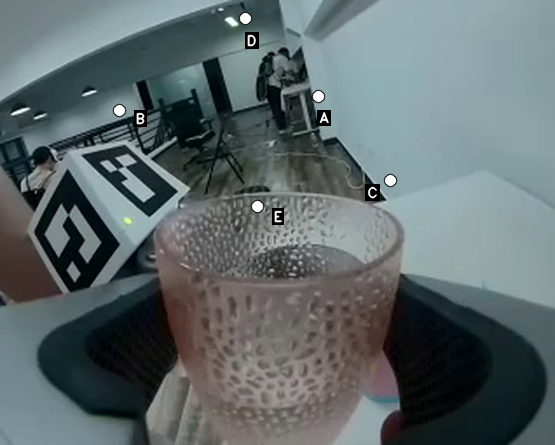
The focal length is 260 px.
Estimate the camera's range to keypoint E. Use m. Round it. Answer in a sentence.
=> Keypoint E sits 0.1 m from the camera.
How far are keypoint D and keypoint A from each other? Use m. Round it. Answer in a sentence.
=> The vector from keypoint D to keypoint A has a length of 2.2 m.
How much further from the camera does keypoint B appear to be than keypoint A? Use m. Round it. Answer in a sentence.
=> Measured from the camera, keypoint B sits behind keypoint A by 0.7 m.
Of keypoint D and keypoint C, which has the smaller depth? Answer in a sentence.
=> Looking at keypoint D and keypoint C, the camera sits closer to keypoint C.
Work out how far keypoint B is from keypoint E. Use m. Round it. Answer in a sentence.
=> The real-world distance between keypoint B and keypoint E is approximately 5.0 m.
